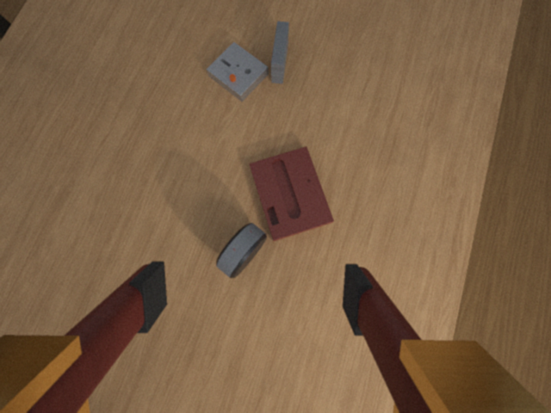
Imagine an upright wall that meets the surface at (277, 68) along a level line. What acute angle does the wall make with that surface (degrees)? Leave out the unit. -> 2
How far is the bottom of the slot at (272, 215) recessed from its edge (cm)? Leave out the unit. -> 1.5
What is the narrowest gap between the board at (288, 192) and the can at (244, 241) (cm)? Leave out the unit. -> 1.2
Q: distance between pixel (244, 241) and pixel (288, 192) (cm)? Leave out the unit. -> 13.3
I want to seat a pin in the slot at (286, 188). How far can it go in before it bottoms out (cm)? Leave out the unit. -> 0.9
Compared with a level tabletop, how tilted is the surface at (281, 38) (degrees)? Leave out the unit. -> 0
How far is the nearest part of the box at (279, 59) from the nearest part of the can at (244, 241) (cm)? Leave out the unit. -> 27.8
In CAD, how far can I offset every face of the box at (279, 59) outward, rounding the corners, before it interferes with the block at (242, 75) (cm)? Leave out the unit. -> 0.8
